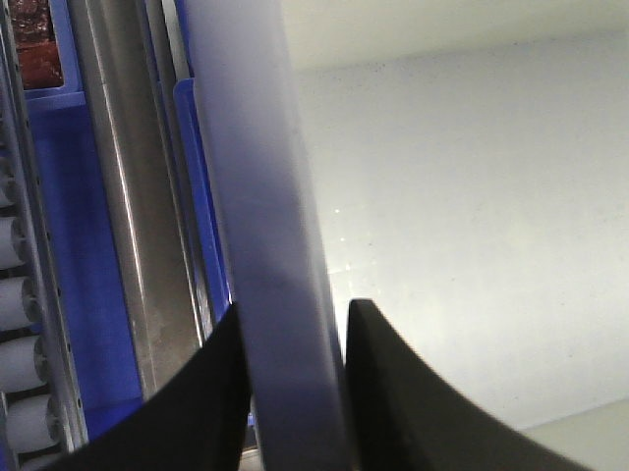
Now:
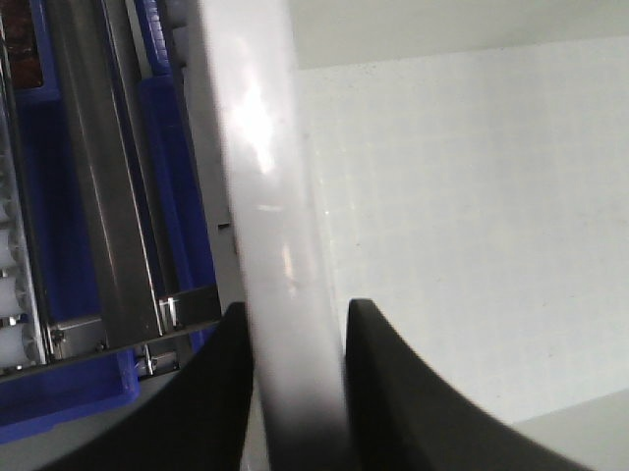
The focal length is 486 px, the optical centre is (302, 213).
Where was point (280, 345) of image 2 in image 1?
moved
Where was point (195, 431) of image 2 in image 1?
on the gripper
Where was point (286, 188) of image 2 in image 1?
moved
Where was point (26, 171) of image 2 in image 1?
[43, 197]
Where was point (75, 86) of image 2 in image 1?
[106, 102]
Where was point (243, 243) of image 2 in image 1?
moved
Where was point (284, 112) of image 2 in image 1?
moved
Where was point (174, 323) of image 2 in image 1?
hidden
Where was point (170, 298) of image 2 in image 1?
hidden
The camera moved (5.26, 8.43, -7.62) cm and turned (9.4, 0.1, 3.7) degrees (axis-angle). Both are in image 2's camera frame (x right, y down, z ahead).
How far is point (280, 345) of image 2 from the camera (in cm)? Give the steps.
In image 1: it moved, so can't triangulate
Estimated depth ≈ 8.5 cm
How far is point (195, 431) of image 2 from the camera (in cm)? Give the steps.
In image 1: it moves with the camera, so can't triangulate
Estimated depth ≈ 6.6 cm
